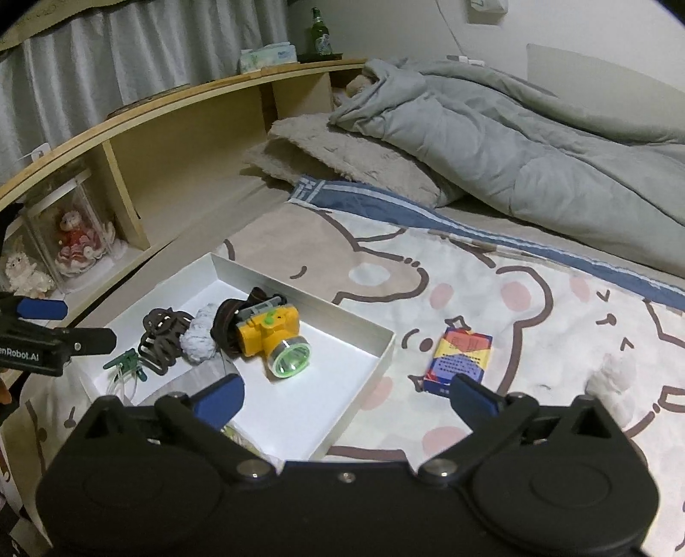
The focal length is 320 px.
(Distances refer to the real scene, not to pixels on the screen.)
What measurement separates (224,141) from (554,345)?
102.4 cm

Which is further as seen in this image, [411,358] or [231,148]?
[231,148]

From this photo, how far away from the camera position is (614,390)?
240 mm

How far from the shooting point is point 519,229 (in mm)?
560

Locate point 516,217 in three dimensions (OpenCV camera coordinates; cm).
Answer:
(34.9, -16.7, 59.1)

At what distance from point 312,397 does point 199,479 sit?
28.5 centimetres

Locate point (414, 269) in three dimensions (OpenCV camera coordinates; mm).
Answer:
(96, -42, 466)

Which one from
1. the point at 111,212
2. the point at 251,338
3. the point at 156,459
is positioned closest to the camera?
the point at 156,459

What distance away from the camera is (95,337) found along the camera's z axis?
0.543ft

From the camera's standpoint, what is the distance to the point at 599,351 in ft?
0.989

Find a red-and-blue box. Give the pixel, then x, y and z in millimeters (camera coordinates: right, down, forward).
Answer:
(460, 358), at (121, 66, 329)

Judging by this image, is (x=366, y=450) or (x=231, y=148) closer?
(x=366, y=450)

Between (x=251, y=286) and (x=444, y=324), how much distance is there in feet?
0.883

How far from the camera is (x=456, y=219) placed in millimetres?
619

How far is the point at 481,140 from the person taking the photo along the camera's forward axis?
1.801 ft

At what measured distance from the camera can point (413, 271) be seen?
0.463 m

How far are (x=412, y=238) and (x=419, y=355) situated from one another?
226mm

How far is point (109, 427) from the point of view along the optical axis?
6.6cm
